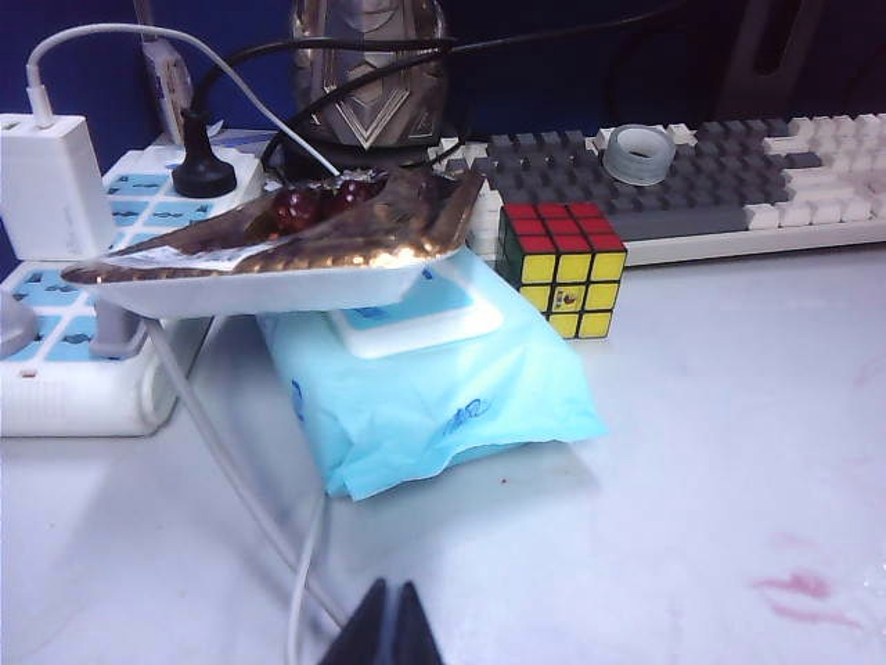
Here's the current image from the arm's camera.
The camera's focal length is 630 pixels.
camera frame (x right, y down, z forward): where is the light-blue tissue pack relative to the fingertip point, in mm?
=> (-14, -5, 145)
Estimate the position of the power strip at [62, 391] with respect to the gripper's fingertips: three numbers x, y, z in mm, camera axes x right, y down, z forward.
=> (-157, -14, 174)
